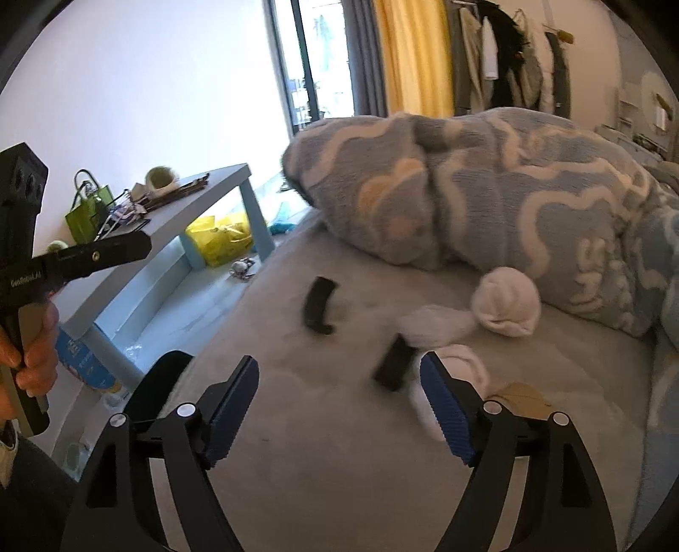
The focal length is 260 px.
Query: Compute the norm of the vector from the spot at (344,196) to the spot at (206,317). I need it in centimetres. Answer in JSON.
Result: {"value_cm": 87.6}
Query: What's the distance to the spot at (206,317) from the camera position, in centimetres? Answer in JSON.
Result: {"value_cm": 90.5}
Query: Which of the spot at (344,196) and the spot at (450,485) is at the greater distance from the camera? Answer in JSON.
Result: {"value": "spot at (344,196)"}
Query: How far does the camera sit from the spot at (266,283), in centimetres? Answer in JSON.
Result: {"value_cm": 27.9}
Query: Depth-wise, which is further back, the spot at (208,279) or the spot at (324,499)? Answer in JSON.
Result: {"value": "spot at (208,279)"}
Query: what is distance of the spot at (257,153) to the camera
I need it in centimetres. Answer in JSON.
Result: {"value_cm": 164.5}
